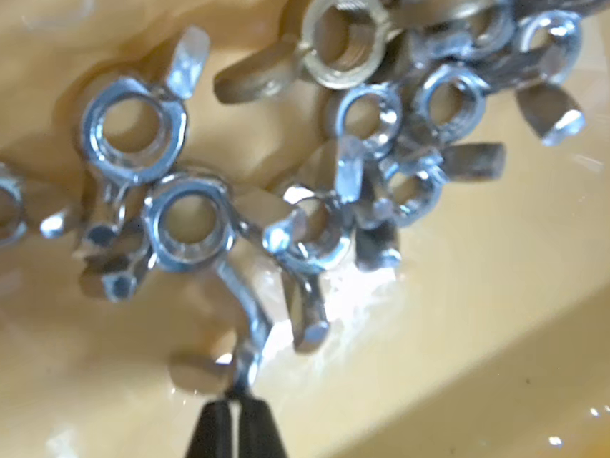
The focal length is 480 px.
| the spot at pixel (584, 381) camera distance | 145mm |
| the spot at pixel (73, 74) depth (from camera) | 76mm |
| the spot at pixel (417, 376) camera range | 128mm |
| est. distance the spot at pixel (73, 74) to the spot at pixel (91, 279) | 33mm |
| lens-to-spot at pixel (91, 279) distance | 81mm |
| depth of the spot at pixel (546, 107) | 97mm |
